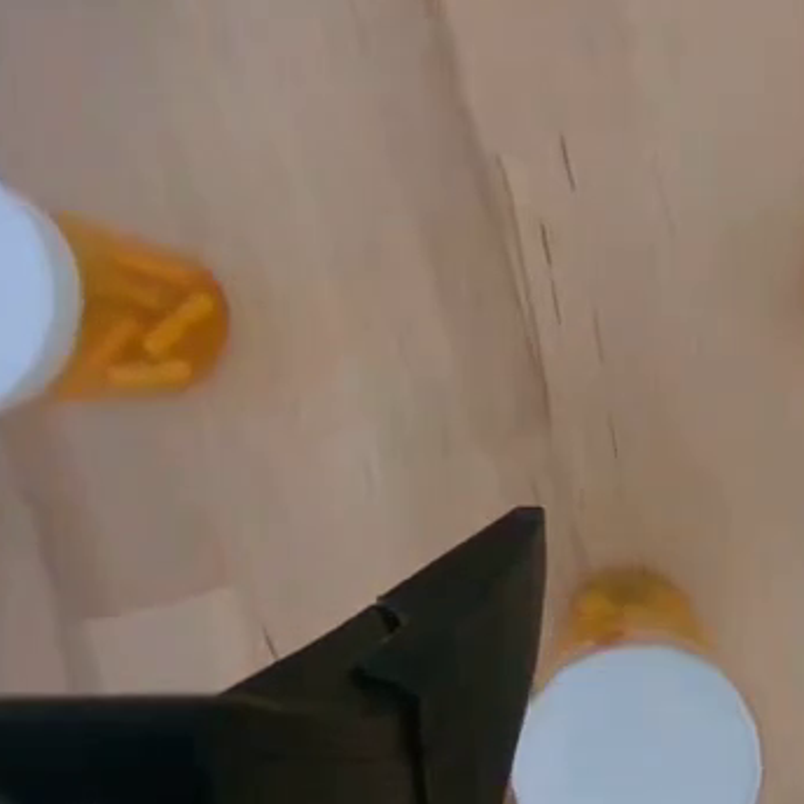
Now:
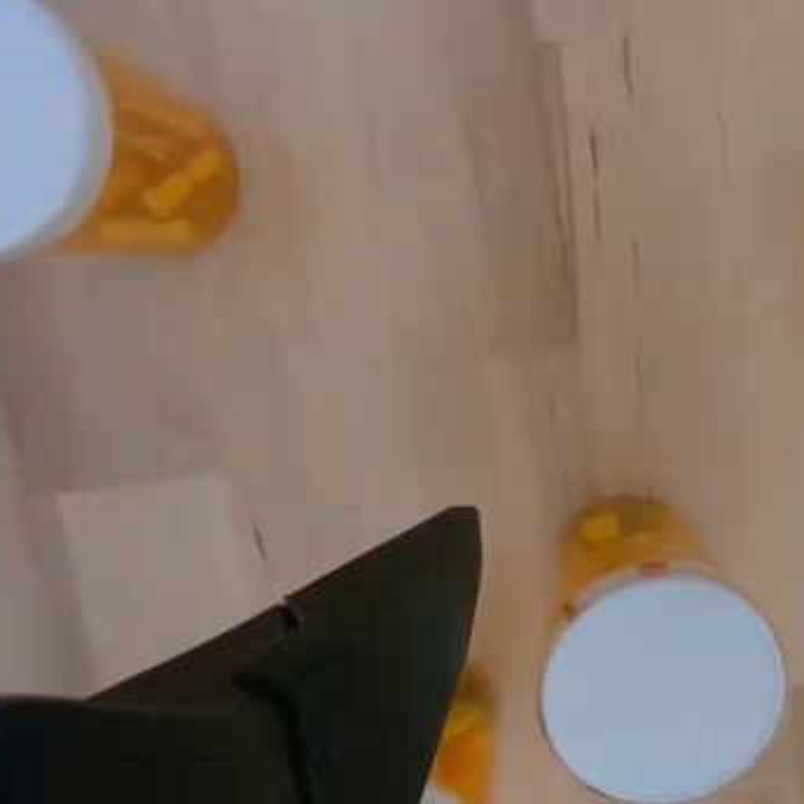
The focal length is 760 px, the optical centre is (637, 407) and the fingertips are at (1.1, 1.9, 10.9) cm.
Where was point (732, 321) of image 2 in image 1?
[701, 383]
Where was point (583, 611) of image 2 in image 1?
[544, 685]
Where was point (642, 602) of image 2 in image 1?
[600, 672]
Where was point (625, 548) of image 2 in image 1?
[606, 619]
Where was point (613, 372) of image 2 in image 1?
[590, 449]
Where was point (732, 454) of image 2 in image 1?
[719, 517]
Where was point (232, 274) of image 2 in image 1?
[228, 404]
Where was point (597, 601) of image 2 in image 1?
[560, 672]
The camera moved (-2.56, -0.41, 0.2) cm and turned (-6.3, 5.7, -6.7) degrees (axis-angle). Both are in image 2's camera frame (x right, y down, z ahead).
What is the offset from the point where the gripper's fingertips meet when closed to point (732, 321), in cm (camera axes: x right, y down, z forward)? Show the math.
Same point in image 1: (701, 383)
Lens distortion: small
With the camera's turn undone = (701, 383) rotated by (6.3, -5.7, 6.7) degrees = (633, 302)
Disparity in x = 633 - 732 = -99 px
Pixels from centre = 633 - 637 = -4 px
Depth = (focal length * move right - pixels from centre * move ahead) / disparity = (760 * (-2.56) - (-4) * 0.2) / (-99) = (-1945.6 - (-0.8)) / (-99) = -1944.8 / (-99) = 19.6 cm
Right of the camera = (x - centre x) * depth / focal length = (732 - 637) * 19.6 / 760 = 2.5 cm
Down from the camera = (y - centre y) * depth / focal length = (321 - 407) * 19.6 / 760 = -2.2 cm
Offset = (right, down, depth) - fingertips = (2.5, -2.2, 19.6) - (1.1, 1.9, 10.9) = (1.4, -4.1, 8.7) cm
Between the fingers? no
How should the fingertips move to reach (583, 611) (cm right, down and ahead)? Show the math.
Same point in image 1: (544, 685)
Lens distortion: small
With the camera's turn undone = (544, 685) rotated by (6.3, -5.7, 6.7) degrees = (444, 581)
Disparity in x = 444 - 583 = -139 px
Pixels from centre = 444 - 637 = -193 px
Depth = (focal length * move right - pixels from centre * move ahead) / disparity = (760 * (-2.56) - (-193) * 0.2) / (-139) = (-1945.6 - (-38.6)) / (-139) = -1907 / (-139) = 13.7 cm
Right of the camera = (x - centre x) * depth / focal length = (583 - 637) * 13.7 / 760 = -1.0 cm
Down from the camera = (y - centre y) * depth / focal length = (611 - 407) * 13.7 / 760 = 3.7 cm
Offset = (right, down, depth) - fingertips = (-1.0, 3.7, 13.7) - (1.1, 1.9, 10.9) = (-2.1, 1.8, 2.8) cm
Between the fingers? no
